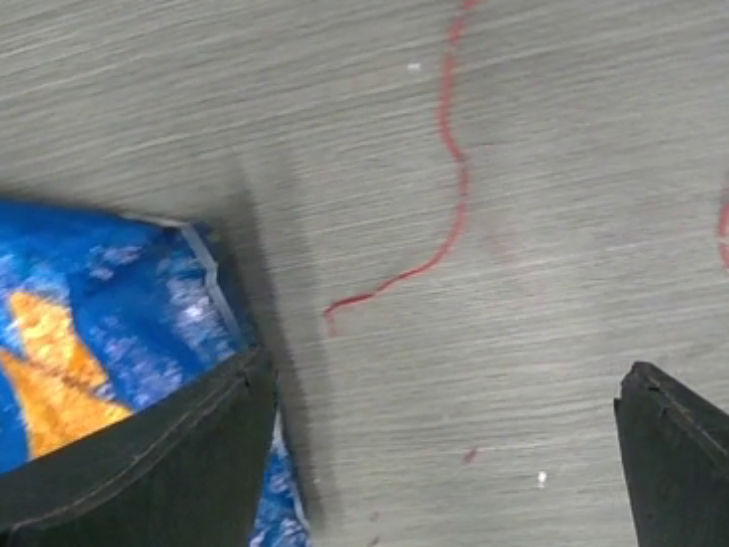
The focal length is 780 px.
Ranking the spot at pixel [145, 195] and the spot at pixel [642, 187] by distance from the camera, which comes out farther? Return JSON. -> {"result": "spot at pixel [145, 195]"}
What's the depth of the spot at pixel [235, 74] in this frame? [centimetres] No need to be exact. Return JSON. -> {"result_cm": 34}
which is nearer, the spot at pixel [612, 74] or the spot at pixel [195, 462]
Return JSON. -> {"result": "spot at pixel [195, 462]"}
Along the viewing direction, how far away is the spot at pixel [529, 142]? [centimetres] No need to be exact. Return JSON. -> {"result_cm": 31}
Quick one: depth of the spot at pixel [422, 12]? [centimetres] No need to be exact. Return JSON. -> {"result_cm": 31}
Quick check: how far is the spot at pixel [235, 74] from the spot at pixel [422, 12]? [centimetres] No need to be exact. Return JSON. -> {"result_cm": 8}
